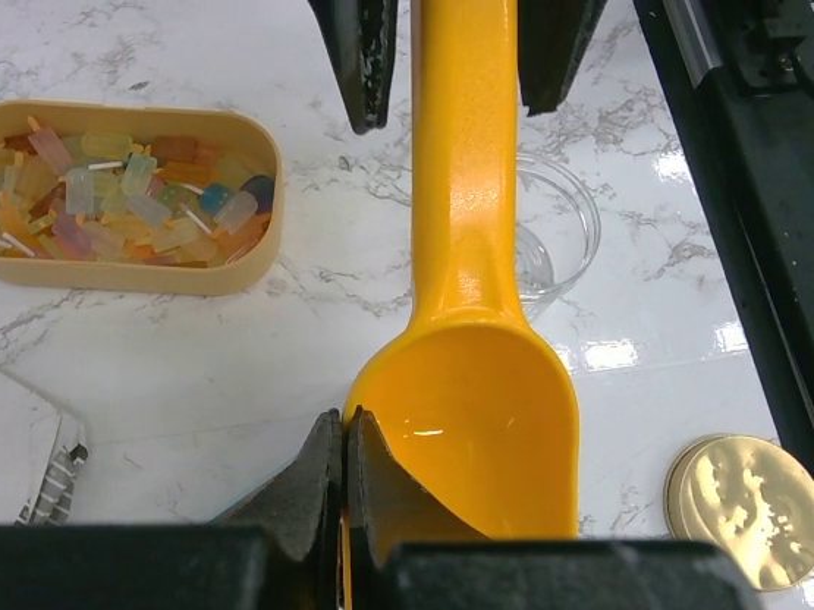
lateral correction for the round gold lid near x=741, y=494: Right
the round gold lid near x=741, y=494 forward separation from the fingertips along the tool axis: 6cm
